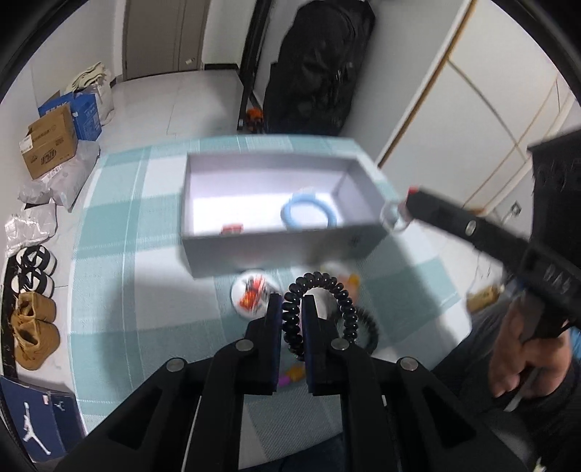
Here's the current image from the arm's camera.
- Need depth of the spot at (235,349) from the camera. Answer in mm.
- 72 mm
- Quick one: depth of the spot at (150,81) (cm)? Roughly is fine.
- 132 cm
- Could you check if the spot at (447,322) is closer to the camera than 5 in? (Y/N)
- N
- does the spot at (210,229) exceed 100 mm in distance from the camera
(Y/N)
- Y
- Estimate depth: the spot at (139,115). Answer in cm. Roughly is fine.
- 99 cm
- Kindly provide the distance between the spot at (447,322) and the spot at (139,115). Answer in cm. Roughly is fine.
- 167 cm
